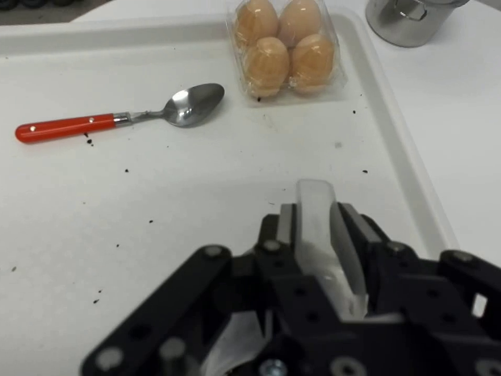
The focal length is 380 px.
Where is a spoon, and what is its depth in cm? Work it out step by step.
Position in the image: (193, 104)
Endpoints: (27, 143), (222, 99)
Size in the image = √((222 − 27)² + (143 − 99)²) = 200 px
True size ≈ 18.2 cm
Distance from the camera = focal length × true size / size in the image = 380 × 18.2 / 200 = 34.6 cm
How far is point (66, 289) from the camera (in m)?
0.308
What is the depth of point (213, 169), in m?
0.360
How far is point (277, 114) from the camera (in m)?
0.393
